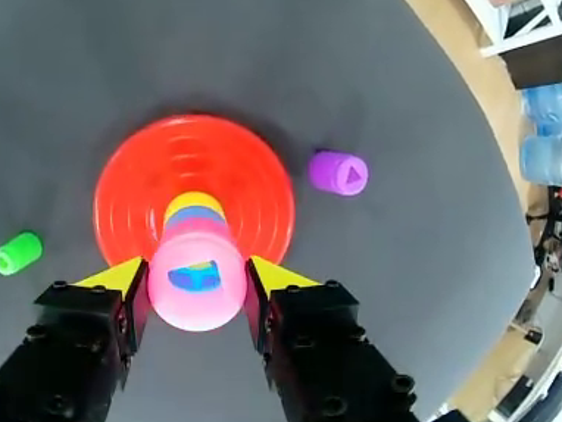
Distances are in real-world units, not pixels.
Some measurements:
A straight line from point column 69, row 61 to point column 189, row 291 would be 0.242 m long.
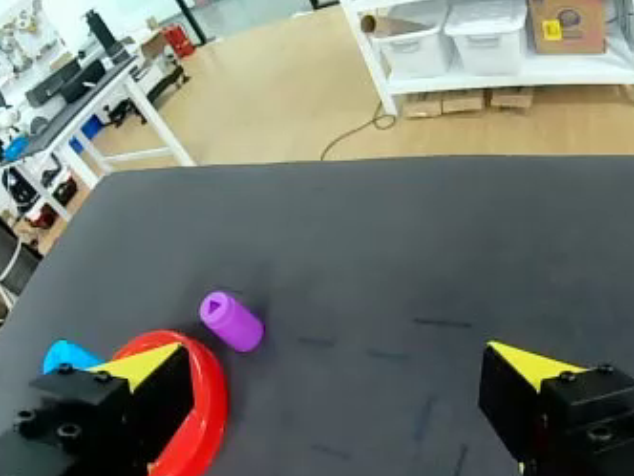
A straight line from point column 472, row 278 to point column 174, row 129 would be 2.844 m long.
